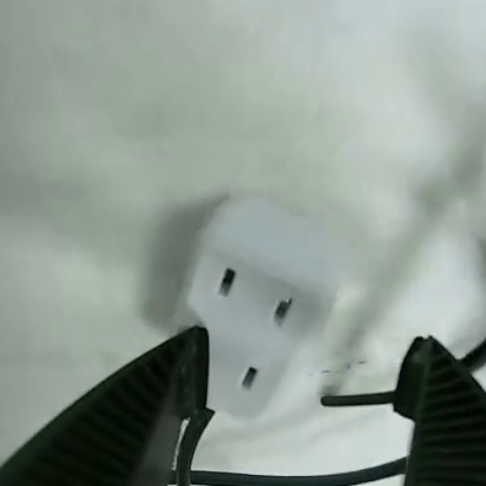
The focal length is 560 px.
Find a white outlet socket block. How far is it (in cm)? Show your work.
Location: (271, 285)
Opposite edges: (185, 282), (335, 347)
Apparent size = √((335 − 185)² + (347 − 282)²) = 163 px
True size ≈ 4.2 cm
Distance from the camera = focal length × true size / apparent size = 560 × 4.2 / 163 = 14.4 cm
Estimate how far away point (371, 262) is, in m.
0.12
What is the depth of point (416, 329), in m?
0.14
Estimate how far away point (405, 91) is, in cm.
10.0
